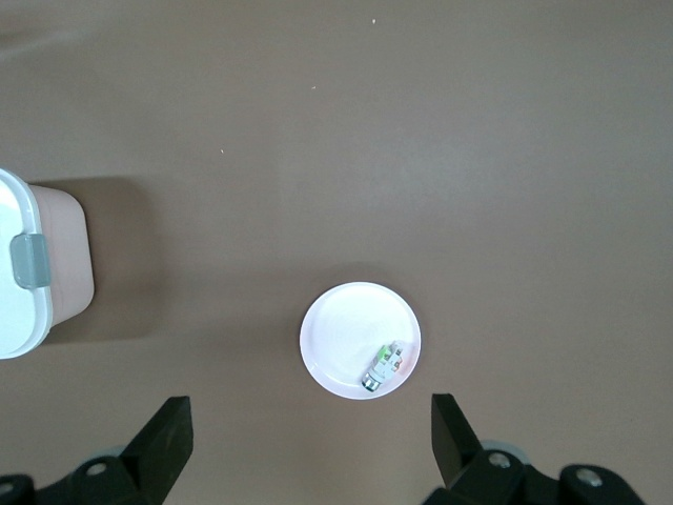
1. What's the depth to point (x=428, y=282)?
62.5 cm
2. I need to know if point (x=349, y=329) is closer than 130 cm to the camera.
yes
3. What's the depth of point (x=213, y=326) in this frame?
64.3 cm
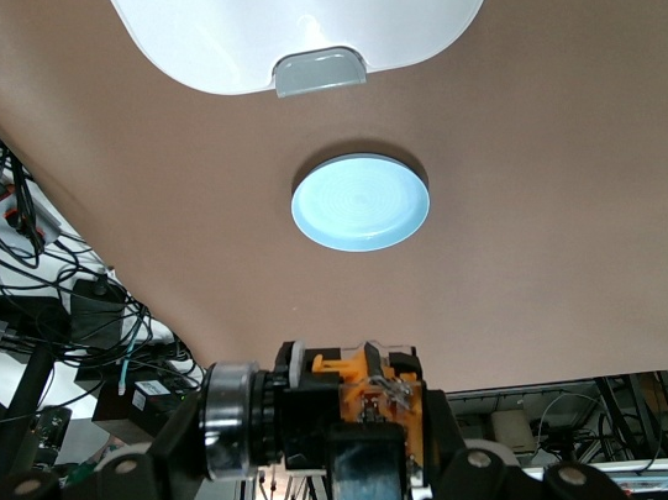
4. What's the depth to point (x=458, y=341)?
99.0 cm
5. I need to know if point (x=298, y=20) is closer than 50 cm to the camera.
yes
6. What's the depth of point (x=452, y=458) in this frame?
11.5 cm
